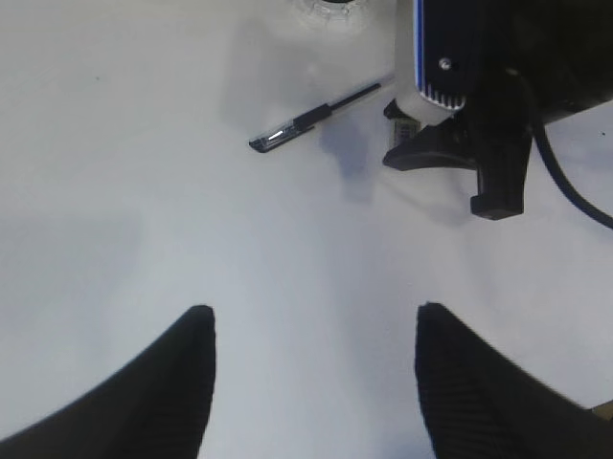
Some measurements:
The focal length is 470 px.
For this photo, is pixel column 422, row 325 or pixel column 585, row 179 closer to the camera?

pixel column 422, row 325

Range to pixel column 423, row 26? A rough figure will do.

19 centimeters

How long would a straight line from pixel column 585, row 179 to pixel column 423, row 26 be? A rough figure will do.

26 centimeters

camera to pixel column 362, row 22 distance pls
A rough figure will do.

39 centimeters

